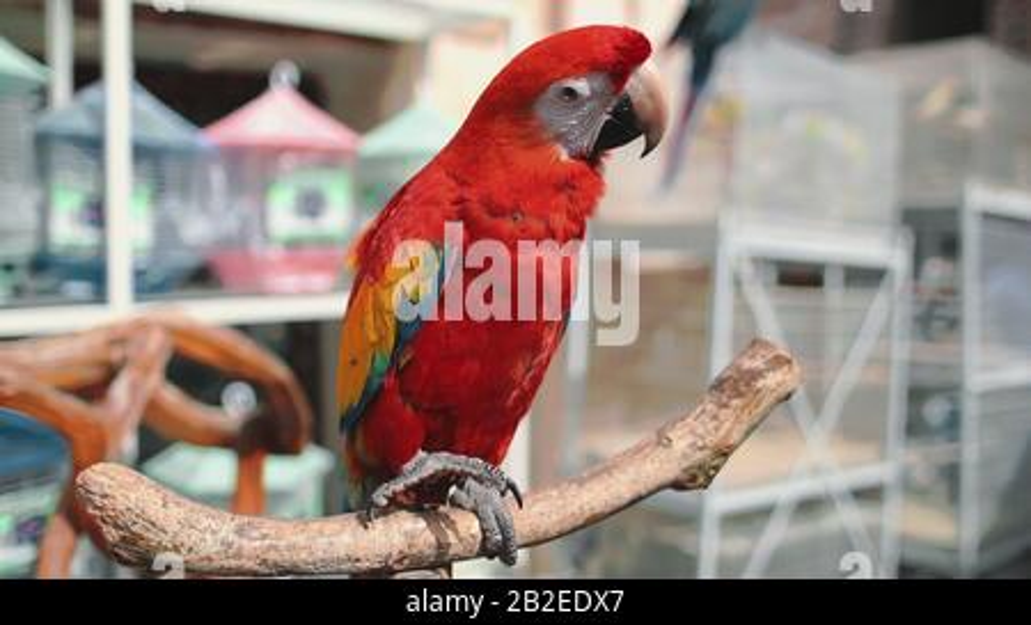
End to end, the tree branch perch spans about 53.0 cm.
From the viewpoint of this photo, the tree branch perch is 97.7 cm away.
